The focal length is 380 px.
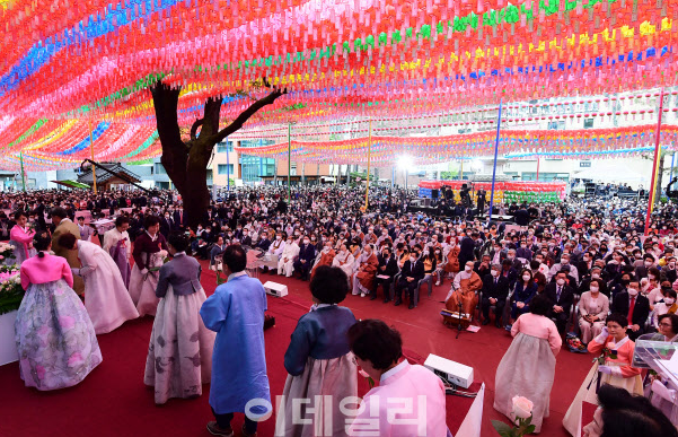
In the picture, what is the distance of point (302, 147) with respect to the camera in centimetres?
2442

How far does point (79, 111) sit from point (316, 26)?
32.3 ft

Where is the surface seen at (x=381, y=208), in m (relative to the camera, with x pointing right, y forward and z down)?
(2.26, 19.94, -0.54)

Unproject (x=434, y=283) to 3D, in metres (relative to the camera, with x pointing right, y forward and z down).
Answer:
(2.23, 8.80, 1.52)

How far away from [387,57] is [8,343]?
652 cm

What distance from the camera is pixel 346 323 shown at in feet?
7.54

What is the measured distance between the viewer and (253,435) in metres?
3.07

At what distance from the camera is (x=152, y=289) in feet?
17.2

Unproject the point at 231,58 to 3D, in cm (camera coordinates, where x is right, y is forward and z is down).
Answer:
(-174, 606, -259)

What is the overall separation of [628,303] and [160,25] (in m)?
7.69

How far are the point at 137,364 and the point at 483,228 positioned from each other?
35.2 ft

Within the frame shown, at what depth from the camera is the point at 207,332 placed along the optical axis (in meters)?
3.70

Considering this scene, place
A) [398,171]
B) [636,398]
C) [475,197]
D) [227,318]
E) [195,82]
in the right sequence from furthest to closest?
[398,171] → [475,197] → [195,82] → [227,318] → [636,398]

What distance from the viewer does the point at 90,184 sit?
2514 centimetres

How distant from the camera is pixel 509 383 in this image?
3.85 metres

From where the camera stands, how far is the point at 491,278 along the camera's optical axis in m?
6.42

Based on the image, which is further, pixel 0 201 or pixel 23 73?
pixel 0 201

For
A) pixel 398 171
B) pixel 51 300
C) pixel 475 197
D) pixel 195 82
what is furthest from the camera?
pixel 398 171

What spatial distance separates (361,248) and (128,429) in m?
6.53

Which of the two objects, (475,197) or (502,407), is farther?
(475,197)

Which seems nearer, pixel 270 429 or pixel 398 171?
pixel 270 429

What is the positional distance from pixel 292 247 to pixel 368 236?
2.14 metres

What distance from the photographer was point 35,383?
12.0ft
